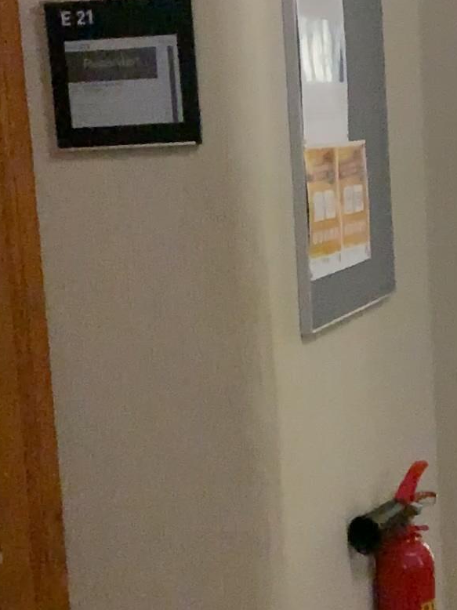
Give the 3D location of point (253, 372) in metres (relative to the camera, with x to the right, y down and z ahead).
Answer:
(0.04, 0.10, 1.81)

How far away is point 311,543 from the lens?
6.76 ft

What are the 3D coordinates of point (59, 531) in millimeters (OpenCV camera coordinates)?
(-252, 340, 1912)

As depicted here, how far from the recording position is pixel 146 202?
1803 mm

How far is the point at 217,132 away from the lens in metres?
1.79

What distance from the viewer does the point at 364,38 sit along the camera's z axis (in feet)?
7.20

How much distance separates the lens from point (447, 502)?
258 centimetres

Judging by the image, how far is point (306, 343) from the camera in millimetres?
2040

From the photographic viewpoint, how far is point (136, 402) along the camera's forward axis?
1.85 m

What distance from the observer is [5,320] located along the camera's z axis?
181 cm

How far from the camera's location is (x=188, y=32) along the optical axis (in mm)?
1748
